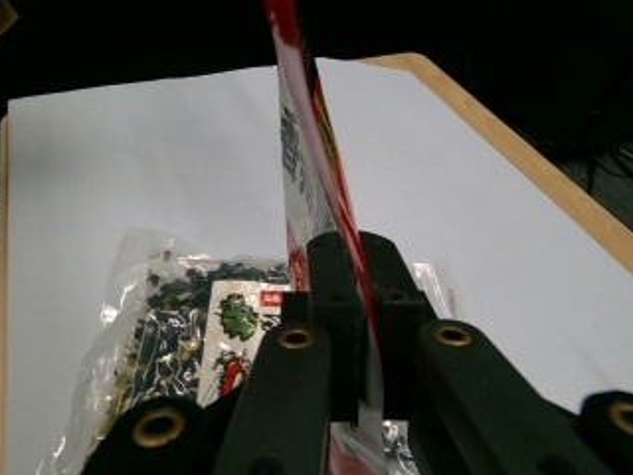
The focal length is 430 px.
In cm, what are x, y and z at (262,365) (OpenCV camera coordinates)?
(-0.8, 1.9, 6.4)

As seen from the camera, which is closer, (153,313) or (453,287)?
(153,313)

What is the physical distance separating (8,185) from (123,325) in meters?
0.22

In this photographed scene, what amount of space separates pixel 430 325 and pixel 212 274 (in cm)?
27.0

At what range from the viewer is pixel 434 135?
51.3 centimetres

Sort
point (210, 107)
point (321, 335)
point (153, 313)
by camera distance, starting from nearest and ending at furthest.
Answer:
point (321, 335) → point (153, 313) → point (210, 107)

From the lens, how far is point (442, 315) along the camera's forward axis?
338 mm

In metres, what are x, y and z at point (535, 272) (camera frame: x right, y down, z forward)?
(0.196, 0.031, 0.387)

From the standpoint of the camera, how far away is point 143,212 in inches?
15.38

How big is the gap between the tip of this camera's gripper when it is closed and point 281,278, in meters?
0.22

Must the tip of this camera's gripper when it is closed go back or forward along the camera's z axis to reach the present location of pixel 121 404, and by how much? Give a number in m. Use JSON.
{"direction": "forward", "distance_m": 0.151}

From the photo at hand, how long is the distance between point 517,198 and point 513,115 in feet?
4.51

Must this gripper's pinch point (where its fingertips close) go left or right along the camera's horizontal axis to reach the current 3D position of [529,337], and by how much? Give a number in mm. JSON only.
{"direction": "right", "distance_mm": 161}

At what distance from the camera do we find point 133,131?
0.47 metres

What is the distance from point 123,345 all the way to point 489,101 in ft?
5.43

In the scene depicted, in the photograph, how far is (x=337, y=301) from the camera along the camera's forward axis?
7.7 centimetres

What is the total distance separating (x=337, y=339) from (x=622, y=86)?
1719mm

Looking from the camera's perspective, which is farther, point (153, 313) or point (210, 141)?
point (210, 141)

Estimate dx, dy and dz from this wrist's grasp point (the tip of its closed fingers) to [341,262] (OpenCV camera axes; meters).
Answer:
(-0.002, -0.001, -0.022)

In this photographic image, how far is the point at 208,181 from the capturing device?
1.398ft

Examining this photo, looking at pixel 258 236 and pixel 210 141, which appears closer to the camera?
pixel 258 236

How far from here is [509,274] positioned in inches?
15.04

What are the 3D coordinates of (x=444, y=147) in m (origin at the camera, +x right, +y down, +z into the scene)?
(0.148, -0.104, 0.500)

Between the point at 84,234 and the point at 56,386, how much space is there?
13.7cm

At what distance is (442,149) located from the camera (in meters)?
0.50

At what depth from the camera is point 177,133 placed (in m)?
0.47

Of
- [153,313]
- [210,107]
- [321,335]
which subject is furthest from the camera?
[210,107]
